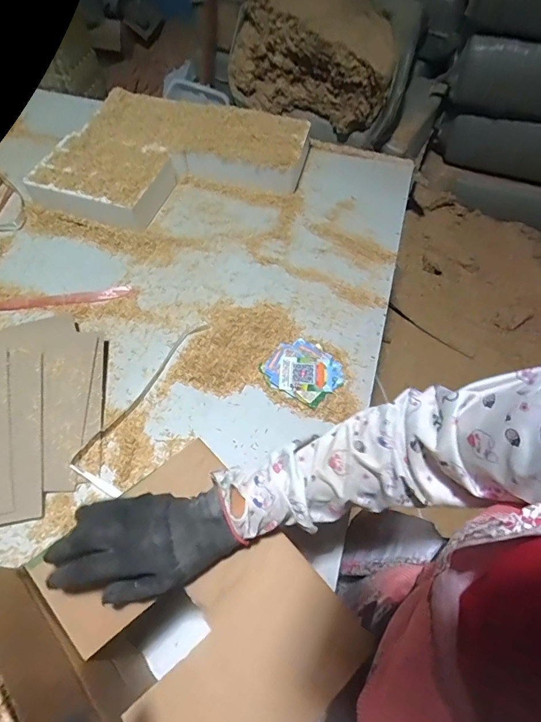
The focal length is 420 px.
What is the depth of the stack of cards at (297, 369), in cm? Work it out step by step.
Edges: (279, 345), (333, 392)
Real size ≈ 11.7 cm
Size in pixels = √((333 − 279)² + (392 − 345)²) = 72 px
Distance = focal length × real size / size in pixels = 420 × 11.7 / 72 = 68.2 cm
